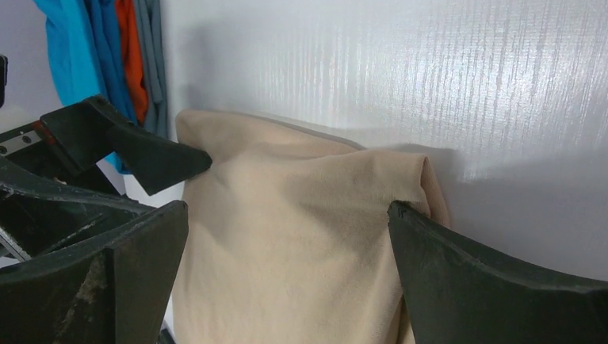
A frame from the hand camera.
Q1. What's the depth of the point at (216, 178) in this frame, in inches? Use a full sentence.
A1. The camera is separated from the point at (216, 178) by 10.8 inches.

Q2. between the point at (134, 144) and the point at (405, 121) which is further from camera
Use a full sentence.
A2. Of the pair the point at (134, 144) and the point at (405, 121), the one farther out is the point at (134, 144).

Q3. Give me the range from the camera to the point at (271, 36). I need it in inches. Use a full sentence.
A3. The point at (271, 36) sits 7.9 inches from the camera.

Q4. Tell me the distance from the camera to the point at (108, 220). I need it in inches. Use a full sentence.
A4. From the look of it, the point at (108, 220) is 8.2 inches from the camera.

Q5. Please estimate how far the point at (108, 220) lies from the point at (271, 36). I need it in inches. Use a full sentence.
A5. The 3D distance between the point at (108, 220) and the point at (271, 36) comes to 5.9 inches.

